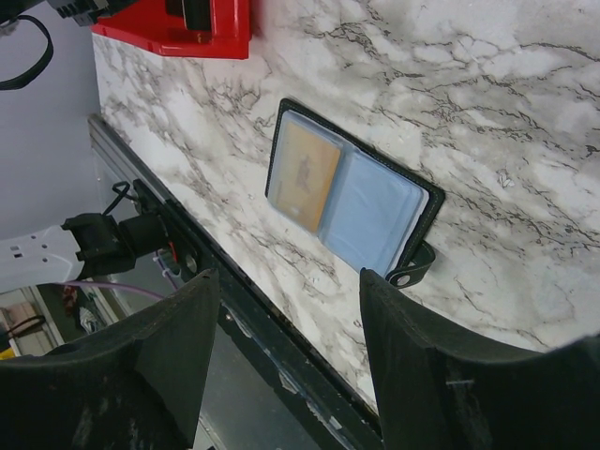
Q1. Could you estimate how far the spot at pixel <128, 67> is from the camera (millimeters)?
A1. 508 millimeters

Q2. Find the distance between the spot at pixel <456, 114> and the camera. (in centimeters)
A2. 22.1 centimeters

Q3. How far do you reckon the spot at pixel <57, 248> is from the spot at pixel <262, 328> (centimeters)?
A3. 27.8 centimeters

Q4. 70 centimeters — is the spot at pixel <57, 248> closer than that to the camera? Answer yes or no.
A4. yes

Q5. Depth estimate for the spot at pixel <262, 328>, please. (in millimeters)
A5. 494 millimeters

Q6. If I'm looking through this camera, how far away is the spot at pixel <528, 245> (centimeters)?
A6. 21.7 centimeters

